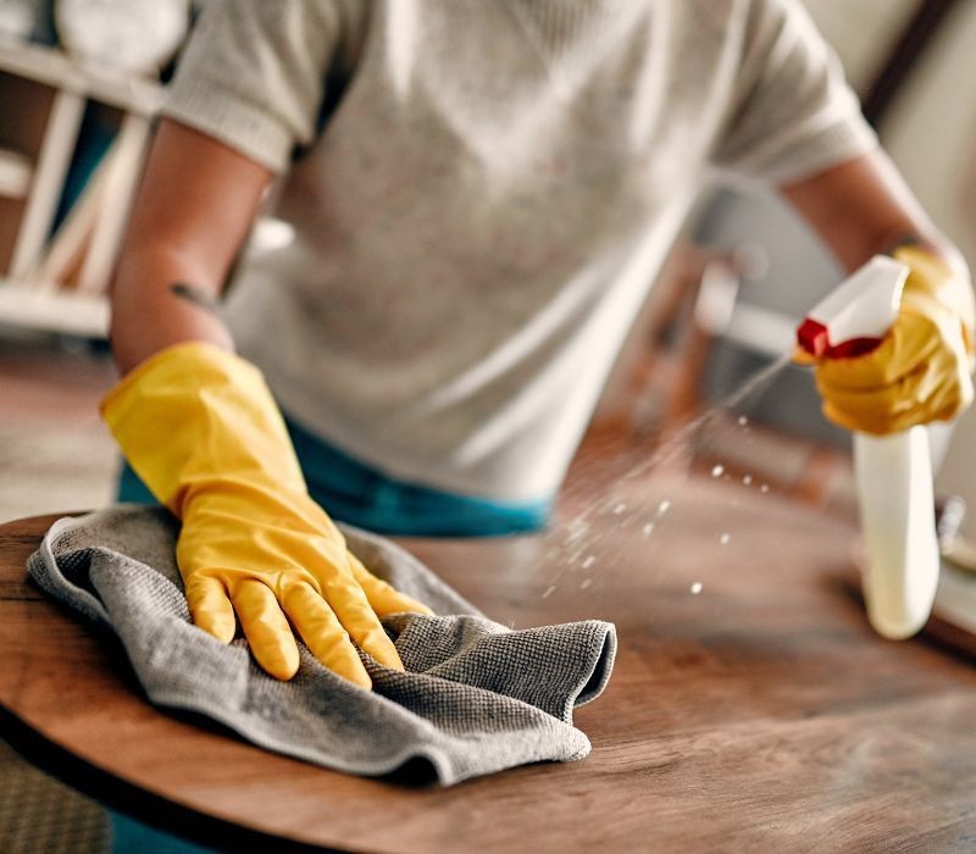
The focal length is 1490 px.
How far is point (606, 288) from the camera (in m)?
1.316
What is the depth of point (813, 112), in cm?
129.7
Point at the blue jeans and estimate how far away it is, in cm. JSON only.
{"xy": [386, 498], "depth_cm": 121.7}
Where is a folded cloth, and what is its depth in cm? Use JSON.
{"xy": [321, 710], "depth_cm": 76.9}
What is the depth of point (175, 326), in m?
1.000
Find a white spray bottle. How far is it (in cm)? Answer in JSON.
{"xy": [885, 456], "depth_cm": 107.2}
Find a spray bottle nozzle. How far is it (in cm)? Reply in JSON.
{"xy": [855, 311], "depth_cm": 101.7}
